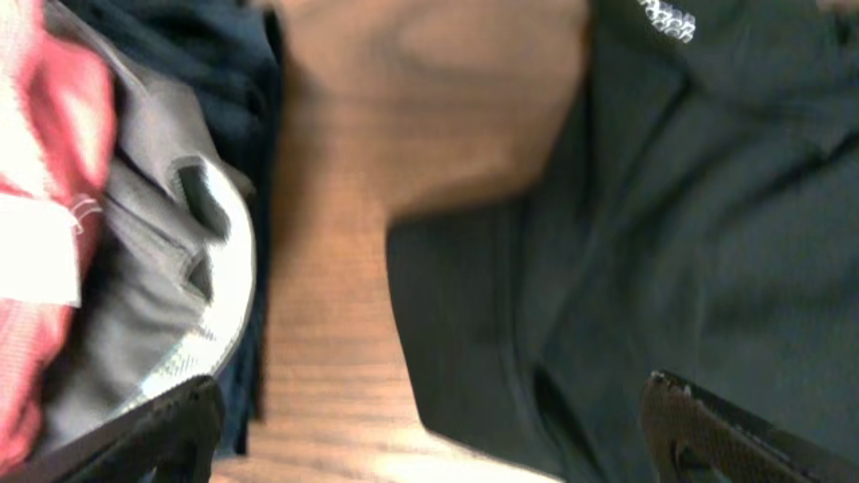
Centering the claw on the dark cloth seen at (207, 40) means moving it 0.12 metres left and 0.07 metres up.
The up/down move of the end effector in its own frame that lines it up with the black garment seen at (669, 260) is 0.04 metres down.
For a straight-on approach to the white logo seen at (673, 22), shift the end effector 0.13 metres right and 0.08 metres up.
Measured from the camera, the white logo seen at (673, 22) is 0.23 metres away.
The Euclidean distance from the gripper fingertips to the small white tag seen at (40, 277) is 0.14 metres.
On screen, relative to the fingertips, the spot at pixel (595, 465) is lower.
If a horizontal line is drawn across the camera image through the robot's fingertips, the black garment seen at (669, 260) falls above it.
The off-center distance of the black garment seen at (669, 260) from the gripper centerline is 0.12 metres right.
